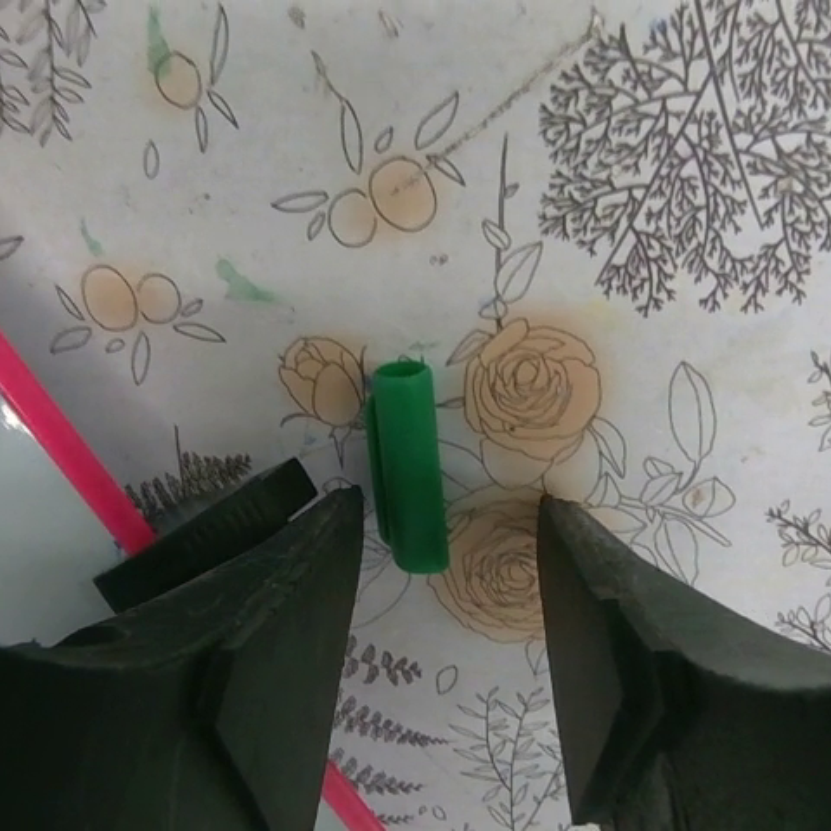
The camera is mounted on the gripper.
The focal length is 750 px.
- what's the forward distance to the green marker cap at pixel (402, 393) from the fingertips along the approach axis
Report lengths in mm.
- 9 mm
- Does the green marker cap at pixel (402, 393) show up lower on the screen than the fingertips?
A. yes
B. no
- B. no
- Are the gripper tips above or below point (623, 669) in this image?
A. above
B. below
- A. above
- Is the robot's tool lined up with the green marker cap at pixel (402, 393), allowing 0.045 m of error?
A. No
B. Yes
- B. Yes
